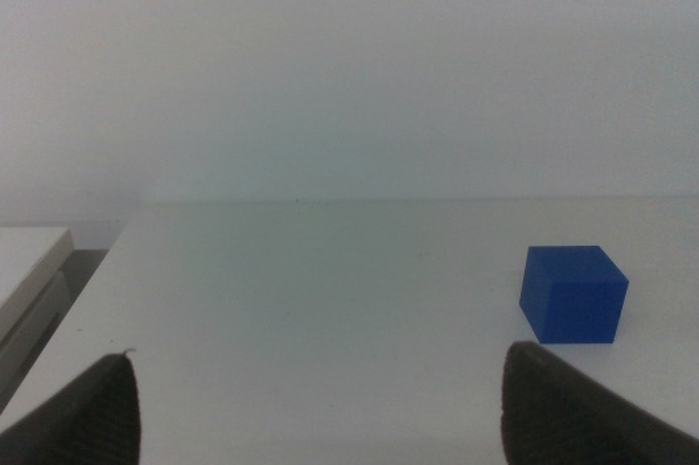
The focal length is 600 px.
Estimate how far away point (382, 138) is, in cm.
61.1
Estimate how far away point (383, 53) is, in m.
0.57
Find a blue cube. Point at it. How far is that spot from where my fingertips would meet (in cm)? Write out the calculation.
Where the fingertips would meet: at (320, 393), depth: about 11.9 cm
Blue cube: at (575, 283), depth: about 38.9 cm
Forward = object depth - fingertip depth = 38.9 - 11.9 = 27.0 cm
Right of the fingertips: about 17.4 cm
Down from the fingertips: about -0.2 cm
Total distance = sqrt(forward^2 + right^2 + down^2) = sqrt(27.0^2 + 17.4^2 + (-0.2)^2) = 32.1 cm
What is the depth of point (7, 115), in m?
0.61
